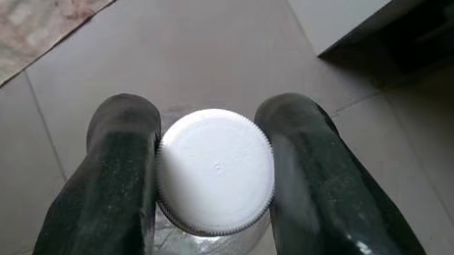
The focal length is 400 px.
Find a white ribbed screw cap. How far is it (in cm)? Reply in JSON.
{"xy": [214, 173], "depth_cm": 8.4}
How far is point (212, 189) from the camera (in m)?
0.08
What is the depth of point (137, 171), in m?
0.07
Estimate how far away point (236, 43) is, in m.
0.73
